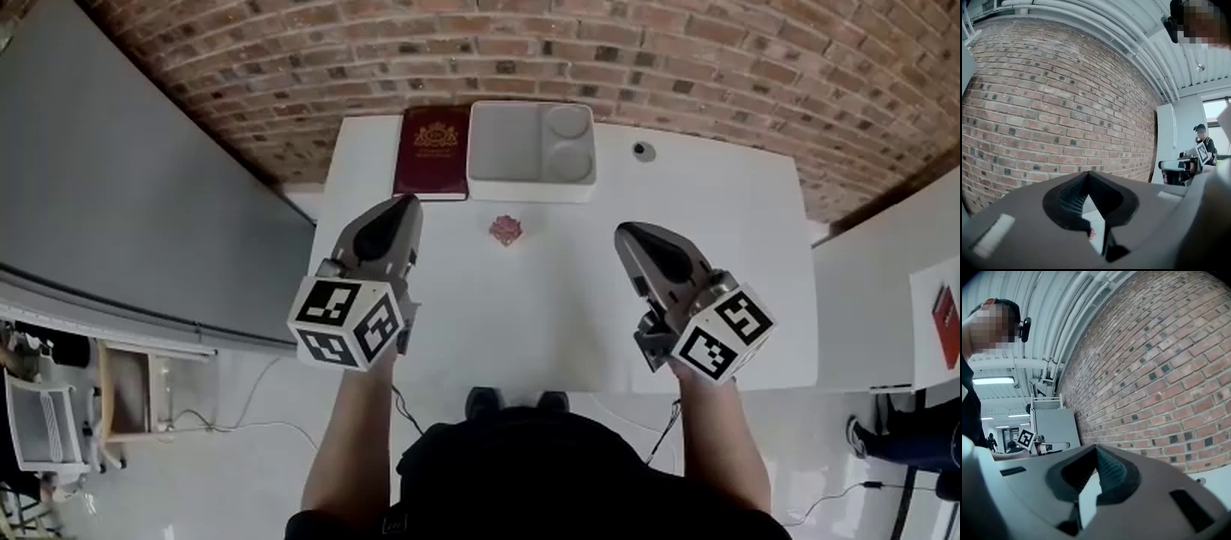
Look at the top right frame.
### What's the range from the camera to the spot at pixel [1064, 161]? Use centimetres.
44.8 centimetres.

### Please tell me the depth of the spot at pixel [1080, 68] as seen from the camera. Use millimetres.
516 millimetres.

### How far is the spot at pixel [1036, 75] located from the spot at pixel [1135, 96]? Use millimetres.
1049 millimetres.

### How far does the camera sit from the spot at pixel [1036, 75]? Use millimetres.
346 millimetres.

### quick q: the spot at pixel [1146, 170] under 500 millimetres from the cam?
No.

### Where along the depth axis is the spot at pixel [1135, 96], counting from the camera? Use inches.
36.1 inches.

